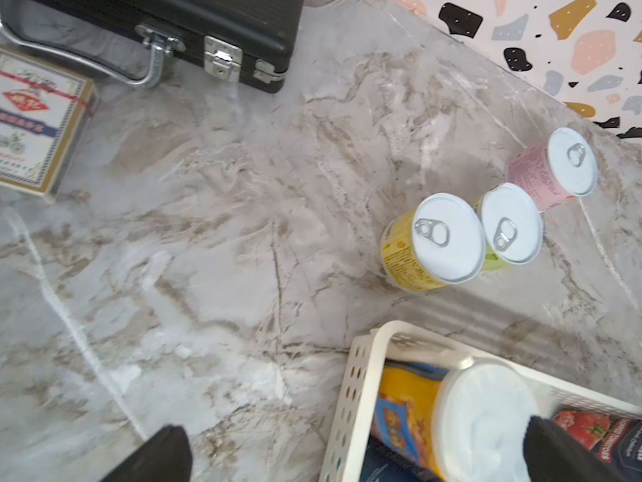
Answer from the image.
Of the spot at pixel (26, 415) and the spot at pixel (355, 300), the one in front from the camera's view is the spot at pixel (26, 415).
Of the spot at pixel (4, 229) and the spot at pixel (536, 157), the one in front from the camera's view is the spot at pixel (4, 229).
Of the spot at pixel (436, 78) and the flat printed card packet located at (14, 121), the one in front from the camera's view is the flat printed card packet located at (14, 121).
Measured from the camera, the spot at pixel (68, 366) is 0.253 meters away.
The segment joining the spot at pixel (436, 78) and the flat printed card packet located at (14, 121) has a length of 0.387 meters.
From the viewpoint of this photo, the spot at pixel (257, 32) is 0.275 meters away.
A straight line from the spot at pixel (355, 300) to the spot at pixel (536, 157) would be 0.249 meters long.
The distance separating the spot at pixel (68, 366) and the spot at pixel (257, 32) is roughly 0.258 meters.
